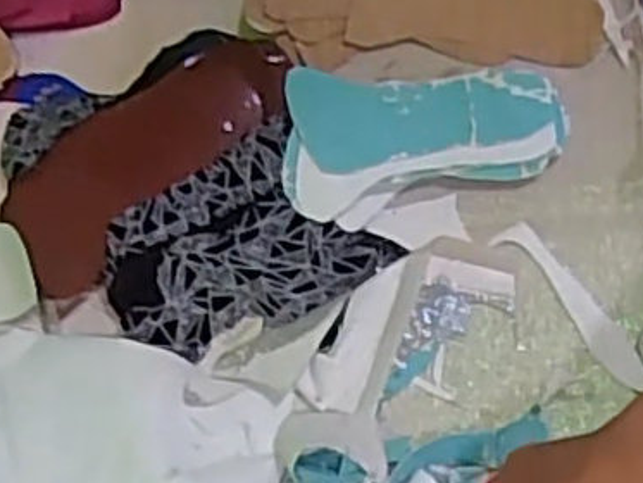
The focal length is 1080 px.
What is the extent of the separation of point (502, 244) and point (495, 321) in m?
0.051

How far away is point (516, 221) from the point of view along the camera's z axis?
67.9cm

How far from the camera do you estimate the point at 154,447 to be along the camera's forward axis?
63.1 cm

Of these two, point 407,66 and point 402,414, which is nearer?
point 402,414

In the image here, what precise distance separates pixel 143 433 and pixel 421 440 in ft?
0.516

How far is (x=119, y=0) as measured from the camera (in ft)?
2.544

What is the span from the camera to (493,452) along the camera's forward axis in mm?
618

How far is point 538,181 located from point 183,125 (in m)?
0.222

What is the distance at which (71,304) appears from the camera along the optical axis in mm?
672

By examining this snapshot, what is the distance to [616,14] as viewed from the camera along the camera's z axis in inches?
27.88

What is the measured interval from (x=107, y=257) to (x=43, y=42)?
0.173 m

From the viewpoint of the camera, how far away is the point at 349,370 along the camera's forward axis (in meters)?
0.643

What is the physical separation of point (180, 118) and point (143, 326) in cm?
12.8

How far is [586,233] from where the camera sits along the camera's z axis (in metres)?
0.674

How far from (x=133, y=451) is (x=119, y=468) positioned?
12 mm

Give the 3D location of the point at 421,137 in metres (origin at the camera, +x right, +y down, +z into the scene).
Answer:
(0.063, -0.065, 0.682)

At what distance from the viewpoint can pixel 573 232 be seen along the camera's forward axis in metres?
0.675

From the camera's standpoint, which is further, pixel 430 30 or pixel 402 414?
pixel 430 30

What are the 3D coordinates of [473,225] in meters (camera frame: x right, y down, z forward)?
(0.096, -0.011, 0.681)

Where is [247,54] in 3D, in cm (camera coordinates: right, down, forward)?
(-4.3, -11.5, 69.6)
